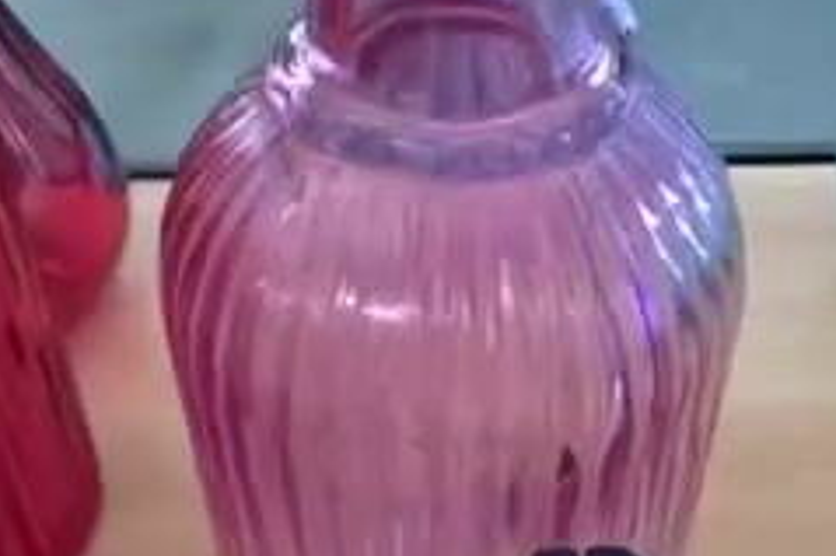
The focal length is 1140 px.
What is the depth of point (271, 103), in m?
0.112
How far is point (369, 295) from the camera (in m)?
0.104
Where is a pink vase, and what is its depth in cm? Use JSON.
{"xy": [442, 312], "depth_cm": 10.4}
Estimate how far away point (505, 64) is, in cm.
10.2
